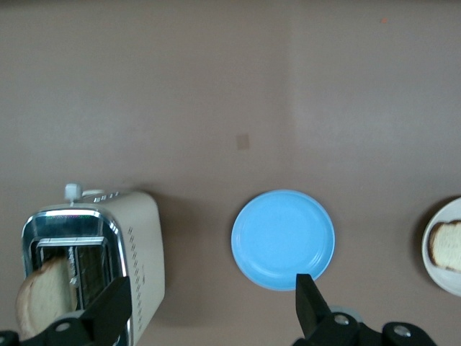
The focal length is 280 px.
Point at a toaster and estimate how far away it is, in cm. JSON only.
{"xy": [106, 232], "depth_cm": 39.1}
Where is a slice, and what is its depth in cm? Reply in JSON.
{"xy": [444, 249], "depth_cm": 52.3}
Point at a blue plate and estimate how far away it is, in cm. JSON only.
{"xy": [282, 239], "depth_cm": 55.2}
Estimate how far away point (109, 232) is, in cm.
39.1
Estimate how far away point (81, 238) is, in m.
0.39
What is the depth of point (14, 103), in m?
0.57
